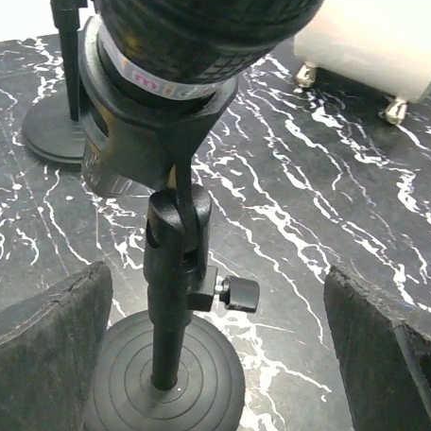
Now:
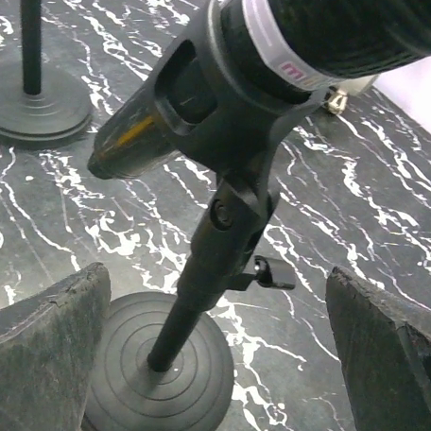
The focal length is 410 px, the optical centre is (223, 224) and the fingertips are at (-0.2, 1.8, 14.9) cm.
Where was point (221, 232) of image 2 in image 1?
[155, 250]
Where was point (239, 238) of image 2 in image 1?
[174, 256]
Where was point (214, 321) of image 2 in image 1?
[228, 342]
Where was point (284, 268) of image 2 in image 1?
[248, 289]
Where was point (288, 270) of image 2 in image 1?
[252, 291]
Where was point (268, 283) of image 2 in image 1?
[228, 304]
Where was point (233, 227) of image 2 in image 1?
[163, 245]
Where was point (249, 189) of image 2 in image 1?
[172, 206]
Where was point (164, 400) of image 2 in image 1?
[165, 419]
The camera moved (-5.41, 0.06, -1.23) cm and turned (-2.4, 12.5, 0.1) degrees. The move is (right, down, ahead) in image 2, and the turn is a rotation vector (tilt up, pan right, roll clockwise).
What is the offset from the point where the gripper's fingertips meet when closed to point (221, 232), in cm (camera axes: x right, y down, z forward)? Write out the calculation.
Match in image 1: (155, 250)
Lens distortion: small
Corrected for the turn = (155, 250) rotated by (2.4, -12.5, -0.1) degrees = (58, 234)
Parallax in x = 58 - 221 = -163 px
Pixels from centre = 58 - 223 = -165 px
Depth = (focal length · move right - pixels from centre · move ahead) / parallax = (410 · (-5.41) - (-165) · (-1.23)) / (-163) = (-2218.1 - 202.95) / (-163) = -2421.05 / (-163) = 14.9 cm
Right of the camera = (x - centre x) · depth / focal length = (221 - 223) · 14.9 / 410 = -0.1 cm
Down from the camera = (y - centre y) · depth / focal length = (232 - 224) · 14.9 / 410 = 0.3 cm
Offset = (right, down, depth) - fingertips = (-0.1, 0.3, 14.9) - (-0.2, 1.8, 14.9) = (0.1, -1.5, 0.0) cm
Between the fingers? maybe
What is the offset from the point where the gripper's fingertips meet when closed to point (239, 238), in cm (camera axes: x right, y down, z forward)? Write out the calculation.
Match in image 1: (174, 256)
Lens distortion: small
Corrected for the turn = (174, 256) rotated by (2.4, -12.5, -0.1) degrees = (80, 240)
Parallax in x = 80 - 239 = -159 px
Pixels from centre = 80 - 223 = -143 px
Depth = (focal length · move right - pixels from centre · move ahead) / parallax = (410 · (-5.41) - (-143) · (-1.23)) / (-159) = (-2218.1 - 175.89) / (-159) = -2393.99 / (-159) = 15.1 cm
Right of the camera = (x - centre x) · depth / focal length = (239 - 223) · 15.1 / 410 = 0.6 cm
Down from the camera = (y - centre y) · depth / focal length = (238 - 224) · 15.1 / 410 = 0.5 cm
Offset = (right, down, depth) - fingertips = (0.6, 0.5, 15.1) - (-0.2, 1.8, 14.9) = (0.8, -1.3, 0.2) cm
Between the fingers? maybe
